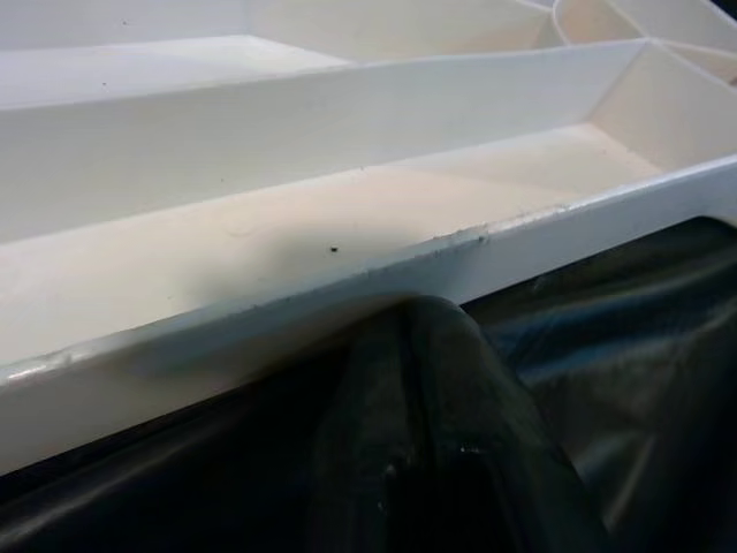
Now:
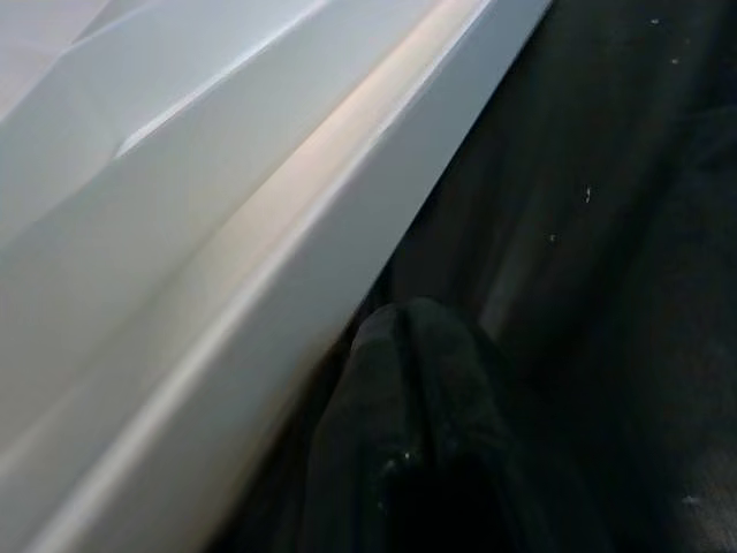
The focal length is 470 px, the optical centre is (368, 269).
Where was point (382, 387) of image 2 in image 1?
on the gripper
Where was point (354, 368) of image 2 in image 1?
on the gripper
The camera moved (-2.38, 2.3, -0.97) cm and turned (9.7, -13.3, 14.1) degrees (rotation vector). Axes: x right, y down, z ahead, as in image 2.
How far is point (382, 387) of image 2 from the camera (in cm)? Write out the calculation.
Match in image 1: it moves with the camera, so can't triangulate
Estimated depth ≈ 6.4 cm
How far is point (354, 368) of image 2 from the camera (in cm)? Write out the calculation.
Match in image 1: it moves with the camera, so can't triangulate
Estimated depth ≈ 6.9 cm
